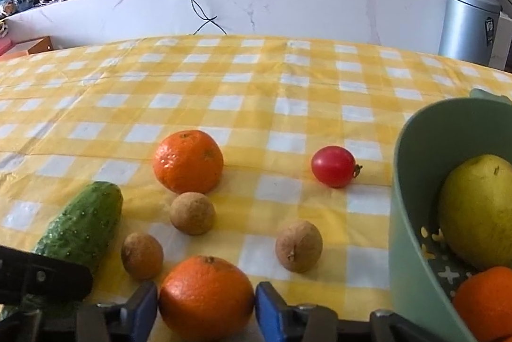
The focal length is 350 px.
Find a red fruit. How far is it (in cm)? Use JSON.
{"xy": [335, 168], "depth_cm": 22.3}
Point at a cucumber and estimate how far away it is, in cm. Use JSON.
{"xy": [79, 236], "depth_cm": 18.1}
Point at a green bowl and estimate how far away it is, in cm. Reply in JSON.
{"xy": [451, 131], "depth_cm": 16.3}
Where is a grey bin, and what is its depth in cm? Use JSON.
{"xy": [471, 14], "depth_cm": 93.1}
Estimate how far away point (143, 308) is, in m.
0.111
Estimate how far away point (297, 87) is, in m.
0.338
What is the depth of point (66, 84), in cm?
41.7
